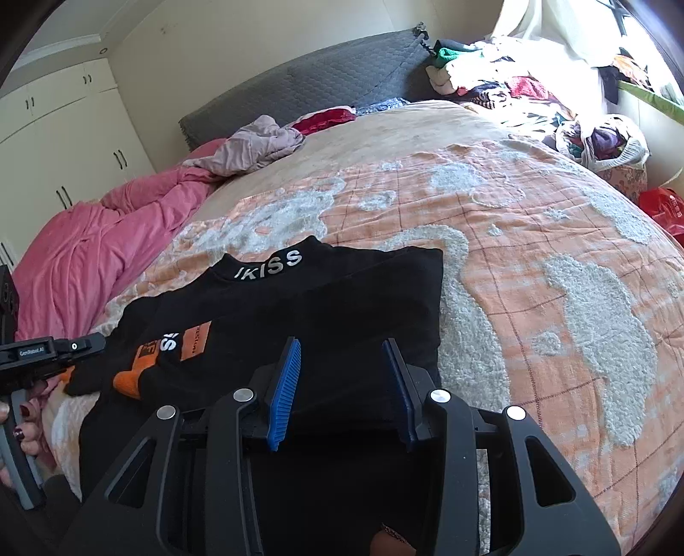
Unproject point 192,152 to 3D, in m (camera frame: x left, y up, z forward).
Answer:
(0.774, 0.672, 1.099)

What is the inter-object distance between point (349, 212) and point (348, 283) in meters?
0.178

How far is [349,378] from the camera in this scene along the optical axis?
16.7cm

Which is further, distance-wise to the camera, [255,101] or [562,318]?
[255,101]

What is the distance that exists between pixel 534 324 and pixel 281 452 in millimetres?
194

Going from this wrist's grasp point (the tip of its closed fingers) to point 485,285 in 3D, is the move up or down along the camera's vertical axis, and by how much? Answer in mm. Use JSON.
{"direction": "up", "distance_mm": 33}

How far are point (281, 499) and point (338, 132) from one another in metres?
1.275

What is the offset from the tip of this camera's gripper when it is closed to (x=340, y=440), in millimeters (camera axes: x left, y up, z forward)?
(1, -59, 6)

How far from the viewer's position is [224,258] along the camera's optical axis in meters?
0.343

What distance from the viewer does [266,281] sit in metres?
0.289

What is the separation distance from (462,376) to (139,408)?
301mm

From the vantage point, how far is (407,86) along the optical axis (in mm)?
1436

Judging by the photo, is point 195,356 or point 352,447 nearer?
point 352,447

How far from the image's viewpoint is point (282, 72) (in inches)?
58.65

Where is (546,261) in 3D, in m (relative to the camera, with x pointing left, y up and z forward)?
(-0.190, 0.018, 0.186)

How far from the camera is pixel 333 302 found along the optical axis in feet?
0.748

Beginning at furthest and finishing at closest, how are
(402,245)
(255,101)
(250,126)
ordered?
(255,101)
(250,126)
(402,245)

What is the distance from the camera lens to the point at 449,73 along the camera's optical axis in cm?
104.8

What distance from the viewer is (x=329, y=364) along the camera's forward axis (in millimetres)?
185

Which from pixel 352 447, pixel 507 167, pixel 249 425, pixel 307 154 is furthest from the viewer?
pixel 307 154

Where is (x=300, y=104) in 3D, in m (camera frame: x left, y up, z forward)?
(0.291, 1.300, 1.614)

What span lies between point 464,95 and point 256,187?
1.249m

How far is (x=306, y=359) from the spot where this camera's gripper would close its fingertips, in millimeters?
76

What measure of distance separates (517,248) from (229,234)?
45.9cm

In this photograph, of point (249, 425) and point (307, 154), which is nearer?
point (249, 425)

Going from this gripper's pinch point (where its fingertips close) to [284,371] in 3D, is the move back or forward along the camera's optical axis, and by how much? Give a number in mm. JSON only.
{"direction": "back", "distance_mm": 35}

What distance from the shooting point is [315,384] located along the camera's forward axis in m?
0.175
